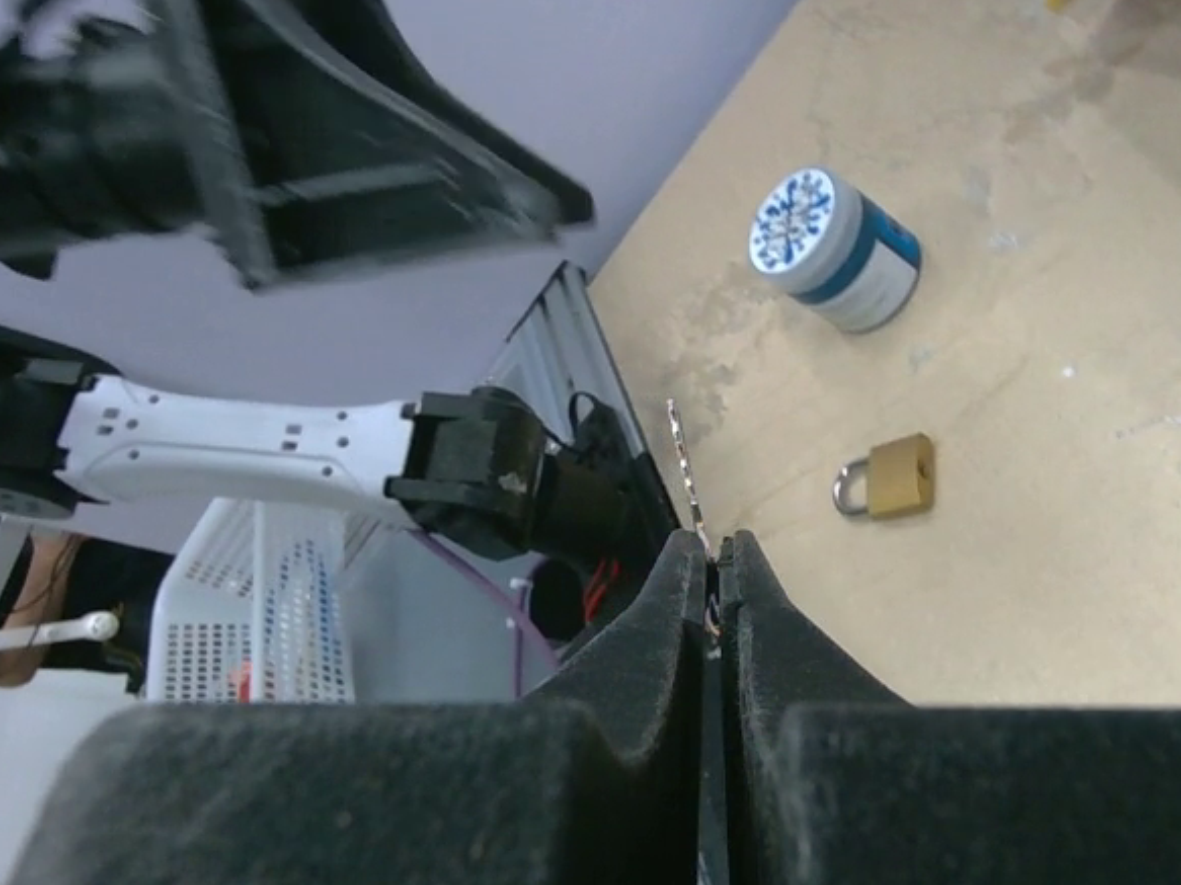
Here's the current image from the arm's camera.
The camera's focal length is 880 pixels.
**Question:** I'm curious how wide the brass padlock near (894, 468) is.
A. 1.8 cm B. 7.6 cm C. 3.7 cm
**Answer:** C.

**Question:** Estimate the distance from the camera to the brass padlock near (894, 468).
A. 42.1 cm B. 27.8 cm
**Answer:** A.

